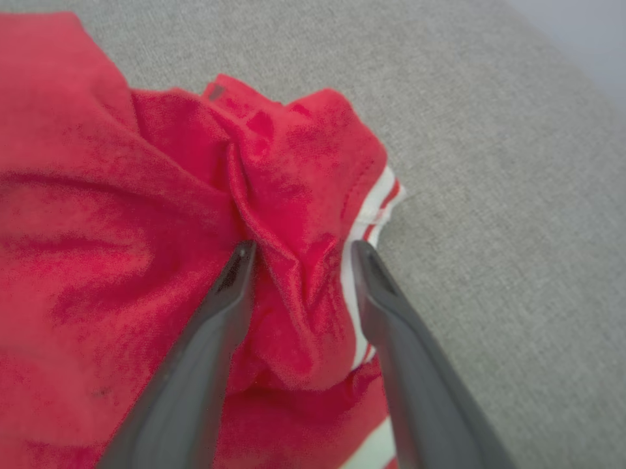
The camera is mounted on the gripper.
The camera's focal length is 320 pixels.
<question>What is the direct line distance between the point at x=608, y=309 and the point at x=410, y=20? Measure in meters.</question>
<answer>About 0.183 m.</answer>
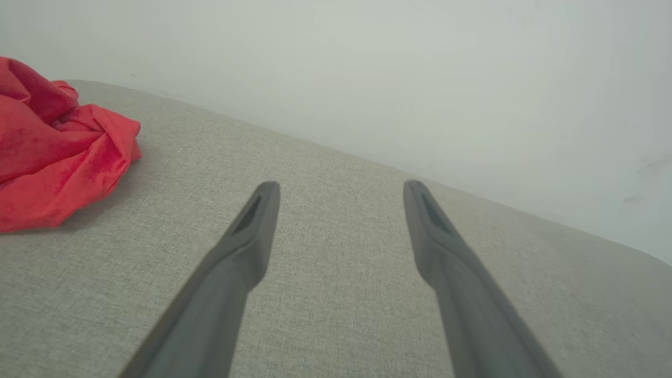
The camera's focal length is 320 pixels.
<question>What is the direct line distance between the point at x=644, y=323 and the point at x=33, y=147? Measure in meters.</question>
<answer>About 0.627 m.</answer>
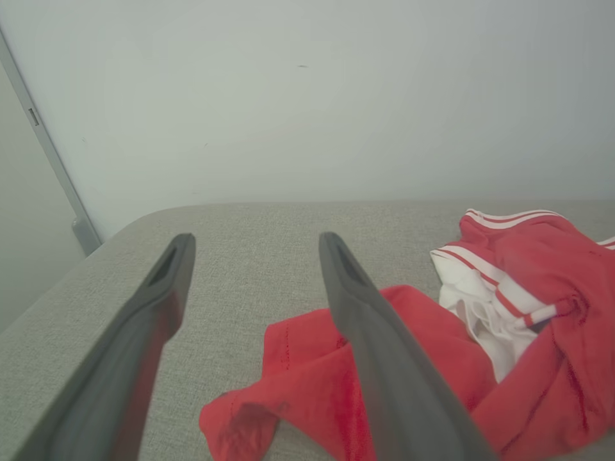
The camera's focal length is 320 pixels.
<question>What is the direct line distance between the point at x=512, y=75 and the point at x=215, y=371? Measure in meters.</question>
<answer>About 0.569 m.</answer>
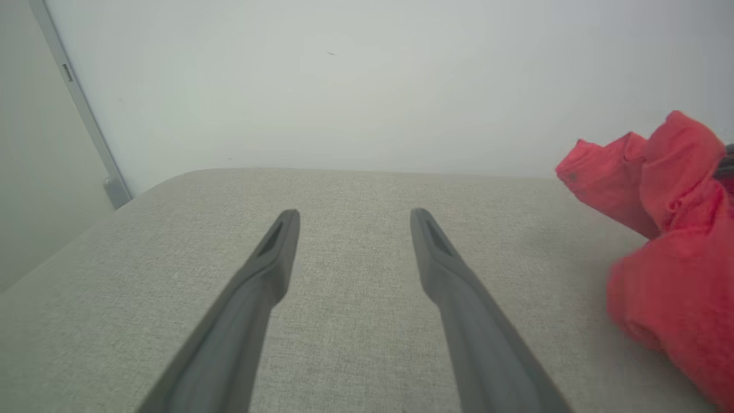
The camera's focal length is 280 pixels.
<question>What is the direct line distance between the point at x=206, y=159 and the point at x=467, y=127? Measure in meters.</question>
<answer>About 0.625 m.</answer>
